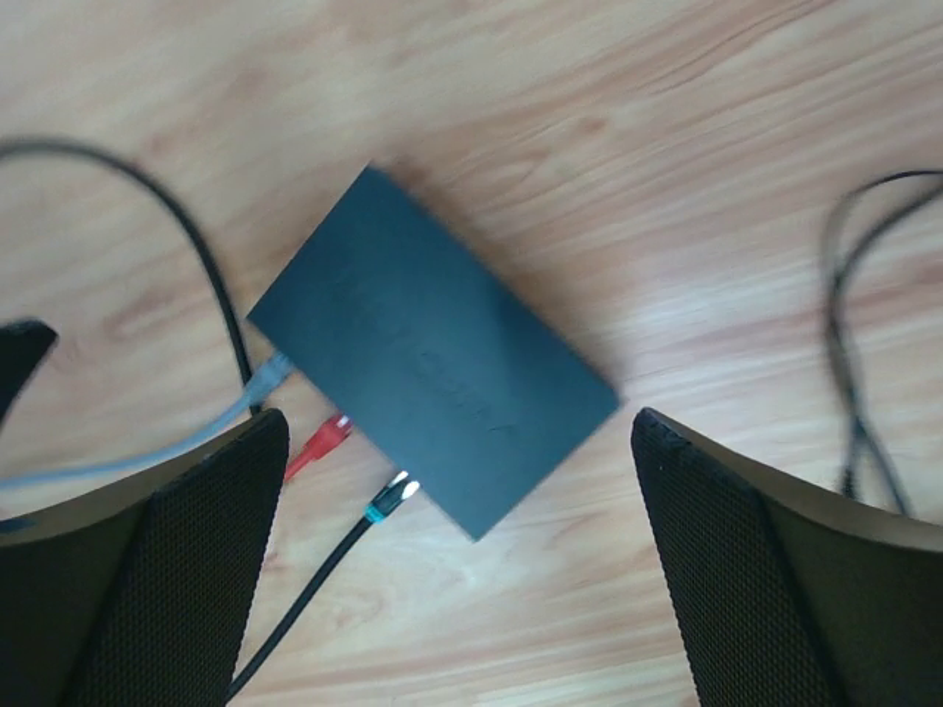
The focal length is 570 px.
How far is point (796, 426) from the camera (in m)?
0.261
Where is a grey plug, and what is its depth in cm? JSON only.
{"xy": [267, 377], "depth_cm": 29.3}
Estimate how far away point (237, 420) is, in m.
0.316
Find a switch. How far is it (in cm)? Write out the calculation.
Pixel: (428, 346)
Edge pixels: (304, 243), (548, 474)
Apparent size = √((548 − 304)² + (474 − 243)²) = 336 px
Physical size ≈ 15.7 cm
Depth = focal length × physical size / apparent size = 570 × 15.7 / 336 = 26.6 cm
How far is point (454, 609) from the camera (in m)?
0.309
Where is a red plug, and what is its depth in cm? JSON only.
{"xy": [326, 436], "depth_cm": 28.9}
